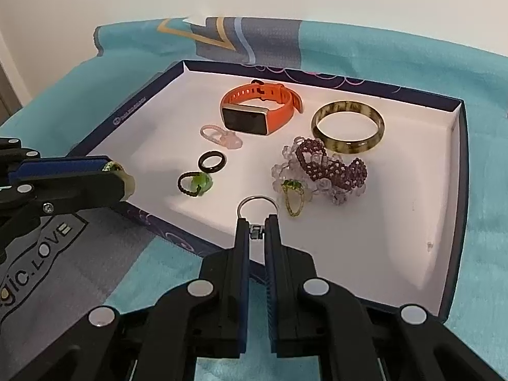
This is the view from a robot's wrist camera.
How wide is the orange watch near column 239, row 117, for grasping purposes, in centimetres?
7.3 centimetres.
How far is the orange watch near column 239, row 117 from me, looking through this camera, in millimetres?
266 millimetres.
